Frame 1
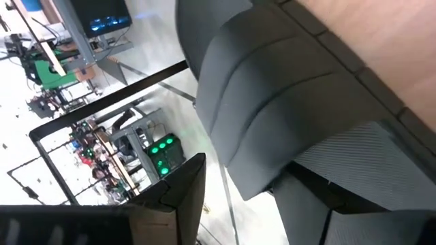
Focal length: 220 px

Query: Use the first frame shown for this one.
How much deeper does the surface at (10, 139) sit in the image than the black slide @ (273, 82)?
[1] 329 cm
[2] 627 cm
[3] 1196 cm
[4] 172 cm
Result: 1
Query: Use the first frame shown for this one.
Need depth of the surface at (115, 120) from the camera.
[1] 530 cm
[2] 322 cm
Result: 2
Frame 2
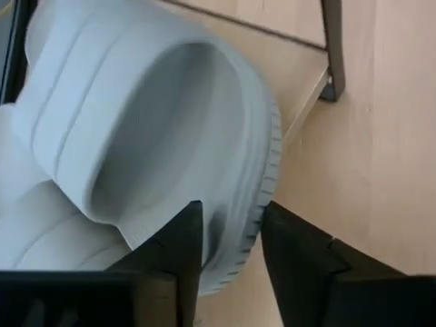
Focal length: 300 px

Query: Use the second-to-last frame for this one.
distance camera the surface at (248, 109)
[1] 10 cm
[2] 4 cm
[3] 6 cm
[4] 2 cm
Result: 1
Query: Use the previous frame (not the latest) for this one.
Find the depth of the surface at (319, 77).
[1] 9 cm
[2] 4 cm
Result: 1
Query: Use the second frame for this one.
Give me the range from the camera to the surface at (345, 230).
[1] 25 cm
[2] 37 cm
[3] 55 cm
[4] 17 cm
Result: 4
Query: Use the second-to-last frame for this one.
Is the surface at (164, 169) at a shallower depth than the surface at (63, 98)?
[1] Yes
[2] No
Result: 1
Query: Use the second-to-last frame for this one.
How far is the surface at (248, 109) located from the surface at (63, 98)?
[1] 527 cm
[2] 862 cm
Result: 1
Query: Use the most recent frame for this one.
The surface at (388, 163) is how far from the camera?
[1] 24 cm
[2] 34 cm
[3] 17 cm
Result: 3
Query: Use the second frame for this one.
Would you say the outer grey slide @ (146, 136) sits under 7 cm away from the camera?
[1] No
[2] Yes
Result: 1
